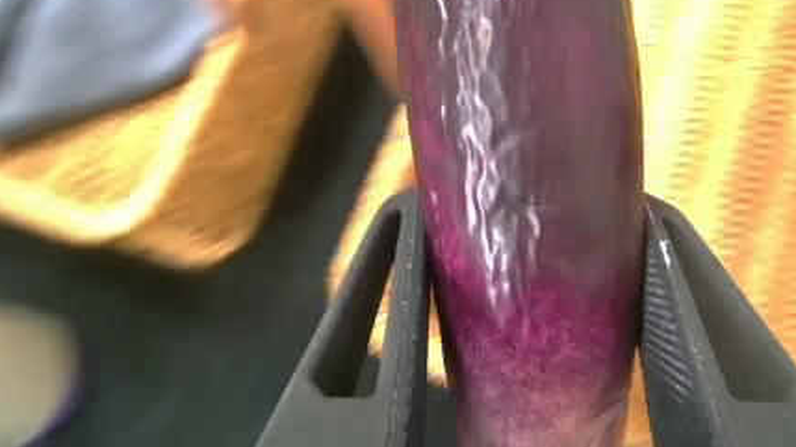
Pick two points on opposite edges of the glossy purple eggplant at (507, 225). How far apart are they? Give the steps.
True size ≈ 3.7 cm
Edges: (429, 234), (642, 212)
Size in pixels = sqrt((642 - 429)^2 + (234 - 212)^2) = 214 px
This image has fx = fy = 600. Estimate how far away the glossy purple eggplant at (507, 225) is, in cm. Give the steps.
Distance from the camera = focal length * true size / size in pixels = 600 * 3.7 / 214 = 10.4 cm
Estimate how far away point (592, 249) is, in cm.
10.1
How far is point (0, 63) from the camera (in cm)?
30.3
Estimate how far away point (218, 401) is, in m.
0.272
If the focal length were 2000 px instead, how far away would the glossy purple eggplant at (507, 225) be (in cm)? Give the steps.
Distance from the camera = focal length * true size / size in pixels = 2000 * 3.7 / 214 = 34.6 cm
